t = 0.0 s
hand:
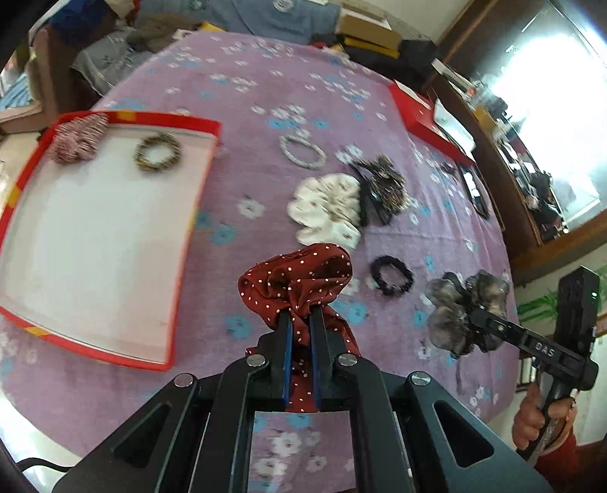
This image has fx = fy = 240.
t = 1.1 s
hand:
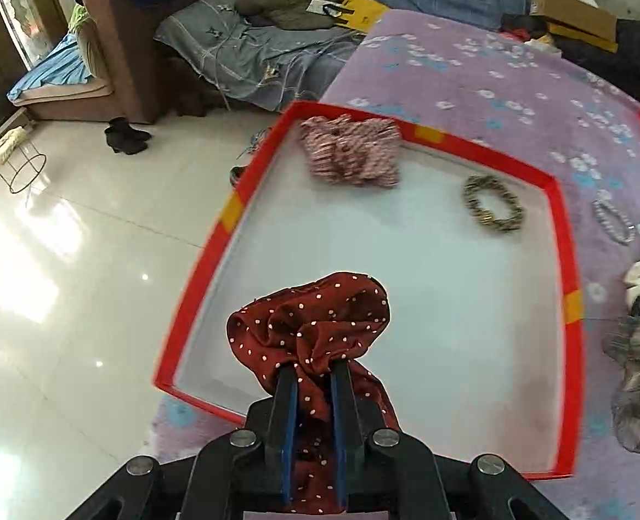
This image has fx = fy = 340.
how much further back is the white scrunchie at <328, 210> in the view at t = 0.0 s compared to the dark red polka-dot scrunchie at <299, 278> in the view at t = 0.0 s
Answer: 116 mm
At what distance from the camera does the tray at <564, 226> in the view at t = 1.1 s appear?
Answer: 238 mm
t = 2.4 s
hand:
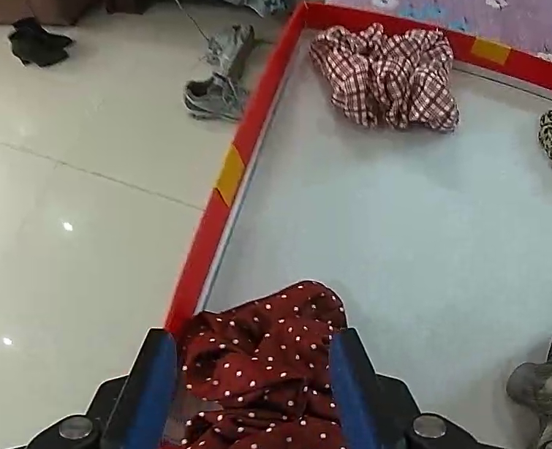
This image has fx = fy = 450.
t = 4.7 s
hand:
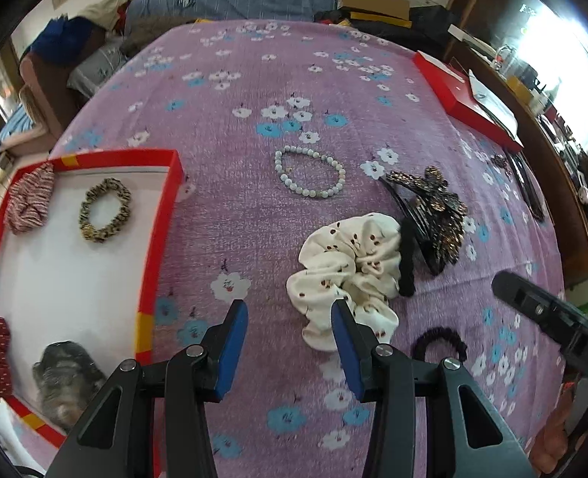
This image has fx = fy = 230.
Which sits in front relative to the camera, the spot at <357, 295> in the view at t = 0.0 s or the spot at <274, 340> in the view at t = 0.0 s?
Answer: The spot at <274, 340> in the view at t = 0.0 s
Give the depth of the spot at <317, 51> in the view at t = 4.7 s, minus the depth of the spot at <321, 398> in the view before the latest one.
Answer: 160 mm
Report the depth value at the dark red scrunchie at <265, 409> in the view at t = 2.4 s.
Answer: 143 mm
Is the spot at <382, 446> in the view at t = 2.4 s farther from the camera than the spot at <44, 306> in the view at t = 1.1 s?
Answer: Nope
